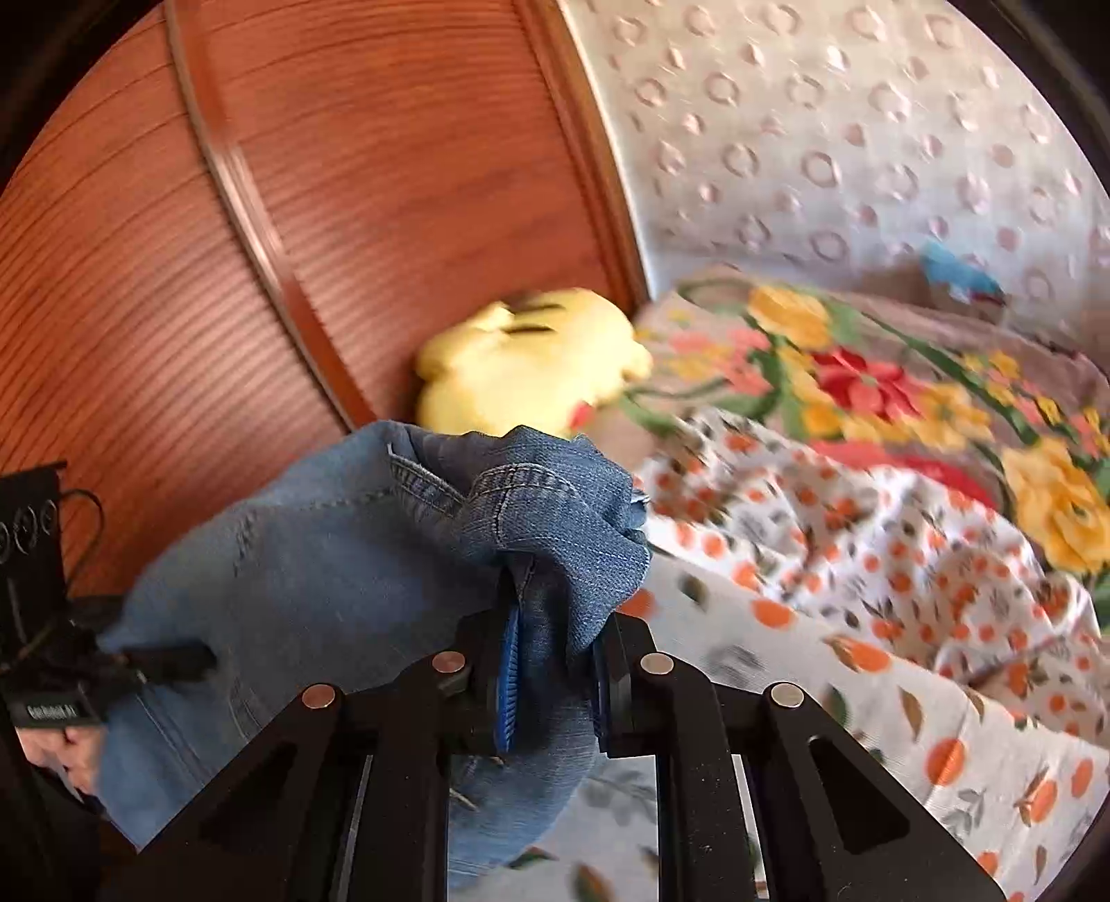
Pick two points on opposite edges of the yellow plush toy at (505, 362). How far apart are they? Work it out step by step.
Actual size ≈ 34.0 cm
Edges: (416, 364), (651, 361)
Size in pixels = √((651 - 416)² + (364 - 361)²) = 235 px
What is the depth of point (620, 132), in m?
1.366
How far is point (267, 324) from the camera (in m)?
0.431
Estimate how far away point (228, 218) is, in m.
0.341
